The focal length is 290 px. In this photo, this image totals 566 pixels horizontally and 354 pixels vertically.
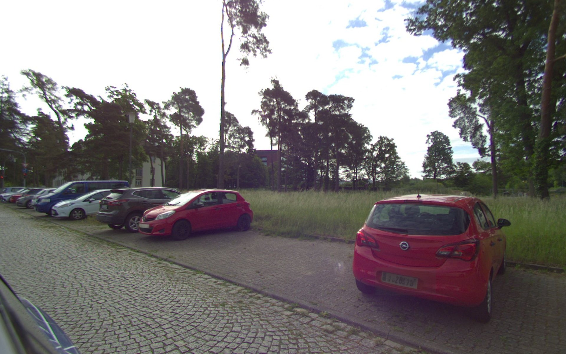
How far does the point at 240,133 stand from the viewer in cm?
7496

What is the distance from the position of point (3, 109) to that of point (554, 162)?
300ft

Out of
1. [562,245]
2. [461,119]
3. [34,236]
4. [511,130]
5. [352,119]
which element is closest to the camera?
[562,245]

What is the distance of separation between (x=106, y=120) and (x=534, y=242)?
158 ft

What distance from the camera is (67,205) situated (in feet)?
46.9

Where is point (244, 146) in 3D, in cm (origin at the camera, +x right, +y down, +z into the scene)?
(-900, -763, 7752)

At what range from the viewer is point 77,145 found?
3837 centimetres

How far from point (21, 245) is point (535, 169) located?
27.3 m

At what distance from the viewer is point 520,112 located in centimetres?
2115

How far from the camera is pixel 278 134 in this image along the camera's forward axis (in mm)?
50716

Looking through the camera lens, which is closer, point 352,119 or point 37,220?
point 37,220

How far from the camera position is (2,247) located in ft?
23.9

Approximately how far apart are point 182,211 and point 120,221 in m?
2.80

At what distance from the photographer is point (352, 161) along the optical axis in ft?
170

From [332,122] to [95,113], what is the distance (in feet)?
119

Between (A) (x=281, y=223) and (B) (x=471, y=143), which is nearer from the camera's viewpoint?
(A) (x=281, y=223)

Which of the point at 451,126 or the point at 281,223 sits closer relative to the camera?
the point at 281,223

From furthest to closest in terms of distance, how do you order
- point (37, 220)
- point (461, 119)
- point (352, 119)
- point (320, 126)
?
1. point (320, 126)
2. point (352, 119)
3. point (461, 119)
4. point (37, 220)

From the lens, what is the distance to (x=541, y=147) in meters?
19.6

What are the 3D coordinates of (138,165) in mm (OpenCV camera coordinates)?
(-24579, -1776, 51479)

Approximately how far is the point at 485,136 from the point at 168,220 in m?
45.3

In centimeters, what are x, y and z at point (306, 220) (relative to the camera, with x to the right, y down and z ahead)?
(97, 150, 1027)

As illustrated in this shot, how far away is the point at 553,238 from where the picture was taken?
613 cm
